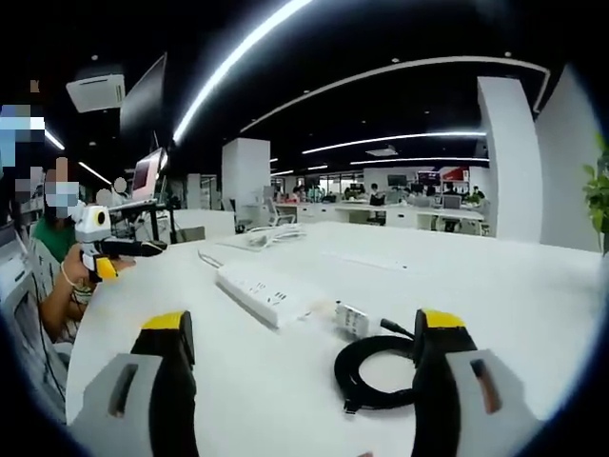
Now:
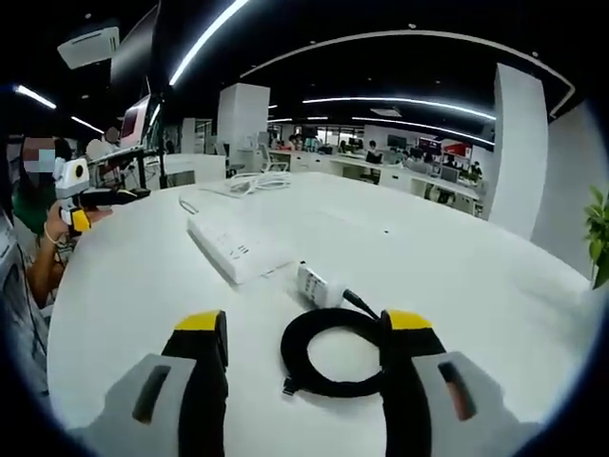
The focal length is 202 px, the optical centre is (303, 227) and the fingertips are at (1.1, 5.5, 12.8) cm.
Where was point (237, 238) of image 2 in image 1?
[270, 287]
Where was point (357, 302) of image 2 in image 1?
[394, 328]
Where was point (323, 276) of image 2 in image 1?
[361, 310]
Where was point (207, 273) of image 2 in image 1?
[245, 320]
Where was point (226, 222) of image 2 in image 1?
[254, 273]
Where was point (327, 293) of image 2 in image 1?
[368, 324]
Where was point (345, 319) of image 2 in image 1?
[387, 344]
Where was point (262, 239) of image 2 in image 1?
[292, 286]
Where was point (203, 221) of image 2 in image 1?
[230, 273]
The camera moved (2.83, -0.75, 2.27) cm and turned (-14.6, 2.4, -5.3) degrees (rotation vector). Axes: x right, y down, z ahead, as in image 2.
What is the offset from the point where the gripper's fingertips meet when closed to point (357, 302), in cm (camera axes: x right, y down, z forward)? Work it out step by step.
In image 1: (394, 328)
Lens distortion: too large to triangulate
Estimated depth: about 18.4 cm
Right of the camera: about 5.3 cm
Down from the camera: about 7.4 cm
From the fingertips = (right, down, depth) - fingertips = (5.3, 7.4, 18.4) - (1.1, 5.5, 12.8) = (4.2, 1.9, 5.6) cm
Between the fingers? no
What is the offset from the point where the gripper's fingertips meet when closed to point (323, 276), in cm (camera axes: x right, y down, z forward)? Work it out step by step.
In image 1: (361, 310)
Lens distortion: too large to triangulate
Estimated depth: about 19.4 cm
Right of the camera: about 1.9 cm
Down from the camera: about 4.9 cm
From the fingertips = (right, down, depth) - fingertips = (1.9, 4.9, 19.4) - (1.1, 5.5, 12.8) = (0.8, -0.6, 6.6) cm
Between the fingers? no
